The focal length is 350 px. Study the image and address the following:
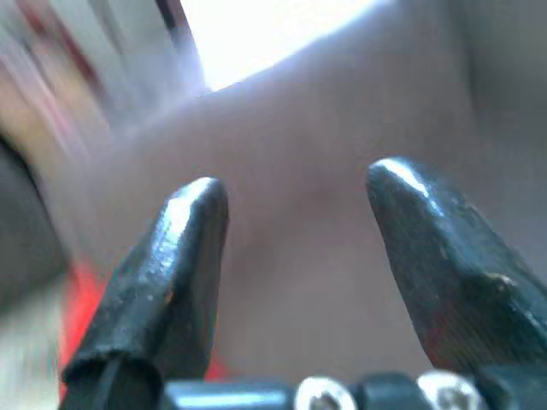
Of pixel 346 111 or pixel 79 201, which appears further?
pixel 346 111

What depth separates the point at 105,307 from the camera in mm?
58

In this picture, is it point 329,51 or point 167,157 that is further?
point 329,51

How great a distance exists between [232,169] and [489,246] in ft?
0.948

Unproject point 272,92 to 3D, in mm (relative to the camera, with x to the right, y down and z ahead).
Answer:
(1, -110, 347)

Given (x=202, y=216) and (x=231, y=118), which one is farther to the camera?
(x=231, y=118)

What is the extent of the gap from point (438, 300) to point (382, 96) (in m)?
0.375

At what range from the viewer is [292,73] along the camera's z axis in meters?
0.355

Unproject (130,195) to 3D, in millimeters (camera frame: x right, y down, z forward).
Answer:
(-129, -5, 315)

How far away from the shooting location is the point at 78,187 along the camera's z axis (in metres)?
0.325

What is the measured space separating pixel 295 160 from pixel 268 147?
34 mm

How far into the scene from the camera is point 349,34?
0.377 m

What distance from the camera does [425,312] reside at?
0.232ft

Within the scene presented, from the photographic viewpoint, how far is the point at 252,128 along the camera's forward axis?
339mm

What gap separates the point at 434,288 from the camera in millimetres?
65

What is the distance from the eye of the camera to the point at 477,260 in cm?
5.6

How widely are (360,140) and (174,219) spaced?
0.354 meters

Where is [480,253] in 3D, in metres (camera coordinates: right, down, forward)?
(0.035, 0.009, 0.057)

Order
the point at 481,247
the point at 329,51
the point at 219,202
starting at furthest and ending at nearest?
the point at 329,51 > the point at 219,202 > the point at 481,247

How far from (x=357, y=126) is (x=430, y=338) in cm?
34.6

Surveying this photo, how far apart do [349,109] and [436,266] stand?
34.3 cm

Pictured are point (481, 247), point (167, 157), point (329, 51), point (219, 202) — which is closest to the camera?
point (481, 247)

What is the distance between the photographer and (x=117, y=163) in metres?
0.317
